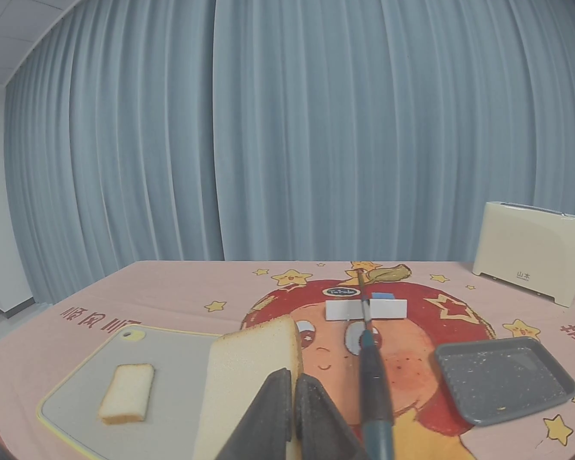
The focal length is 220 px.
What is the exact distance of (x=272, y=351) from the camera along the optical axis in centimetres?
9.4

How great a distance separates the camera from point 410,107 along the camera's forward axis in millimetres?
828

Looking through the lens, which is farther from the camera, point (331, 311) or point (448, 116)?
point (448, 116)

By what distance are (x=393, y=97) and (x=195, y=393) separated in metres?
1.110

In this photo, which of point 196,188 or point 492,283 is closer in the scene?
point 492,283

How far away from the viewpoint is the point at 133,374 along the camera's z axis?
0.607 feet

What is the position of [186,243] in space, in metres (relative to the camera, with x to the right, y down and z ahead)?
(-0.548, 0.062, 1.163)

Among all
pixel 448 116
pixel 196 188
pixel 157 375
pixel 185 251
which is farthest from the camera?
pixel 185 251

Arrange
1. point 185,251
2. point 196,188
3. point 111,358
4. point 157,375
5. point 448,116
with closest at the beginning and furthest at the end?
point 157,375 < point 111,358 < point 448,116 < point 196,188 < point 185,251

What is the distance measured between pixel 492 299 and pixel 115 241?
1.808m

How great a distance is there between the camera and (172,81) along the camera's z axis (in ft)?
3.255

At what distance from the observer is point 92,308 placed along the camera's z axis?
1.155 ft

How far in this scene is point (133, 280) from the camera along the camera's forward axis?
49.0 centimetres

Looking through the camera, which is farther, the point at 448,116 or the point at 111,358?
the point at 448,116

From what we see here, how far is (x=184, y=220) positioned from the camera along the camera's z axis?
1138 mm

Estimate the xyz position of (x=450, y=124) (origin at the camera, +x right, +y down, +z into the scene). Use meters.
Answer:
(0.693, -0.481, 0.804)

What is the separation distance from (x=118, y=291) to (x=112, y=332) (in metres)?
0.188

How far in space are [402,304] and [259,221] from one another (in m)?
0.846

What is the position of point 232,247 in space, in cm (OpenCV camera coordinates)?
(-27.0, 8.5, 108.7)

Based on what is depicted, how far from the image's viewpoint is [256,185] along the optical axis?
103.2cm

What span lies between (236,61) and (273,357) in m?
1.234

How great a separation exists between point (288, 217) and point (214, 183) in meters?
0.400

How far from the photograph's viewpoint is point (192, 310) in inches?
13.51
